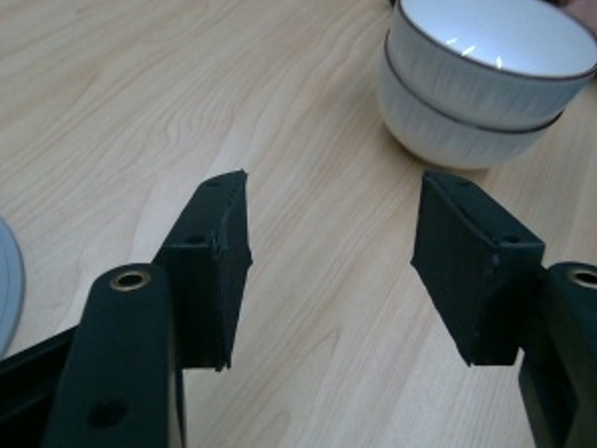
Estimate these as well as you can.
Q: What's the 3D distance the surface at (487, 390) to the surface at (328, 334), in cm?
A: approx. 8.7 centimetres
Q: Depth estimate for the surface at (344, 368), please. I need it in cm.
A: approx. 21.9 centimetres
Q: From this vantage point, how far off is the surface at (15, 278), in cm?
A: approx. 21.7 centimetres
